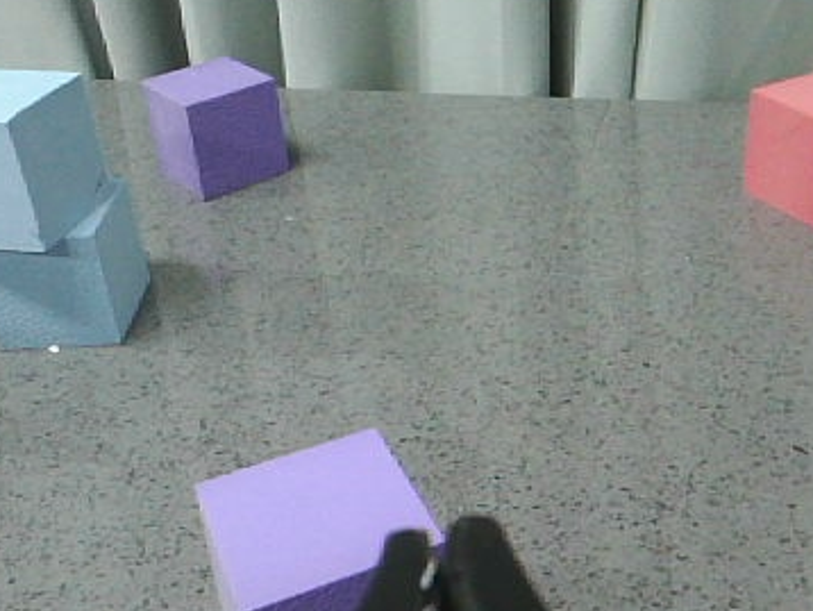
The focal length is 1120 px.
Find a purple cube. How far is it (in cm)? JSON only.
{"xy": [216, 114], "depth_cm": 64.5}
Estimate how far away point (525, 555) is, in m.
0.397
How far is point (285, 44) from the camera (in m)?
0.819
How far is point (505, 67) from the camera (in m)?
0.769
